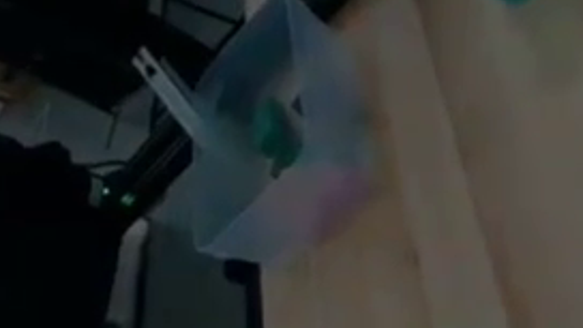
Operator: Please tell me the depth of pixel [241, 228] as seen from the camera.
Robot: That's 47.9 cm.
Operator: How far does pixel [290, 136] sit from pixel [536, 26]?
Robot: Roughly 22.3 cm in a straight line.
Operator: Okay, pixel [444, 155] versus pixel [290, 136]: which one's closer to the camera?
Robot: Pixel [444, 155] is the nearer one.
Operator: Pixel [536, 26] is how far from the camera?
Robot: Around 40.4 cm.
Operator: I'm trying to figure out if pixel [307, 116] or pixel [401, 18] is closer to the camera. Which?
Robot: That would be pixel [307, 116].
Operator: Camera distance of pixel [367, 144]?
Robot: Pixel [367, 144] sits about 48.6 cm away.
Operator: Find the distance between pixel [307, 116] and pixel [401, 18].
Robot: ~13.0 cm
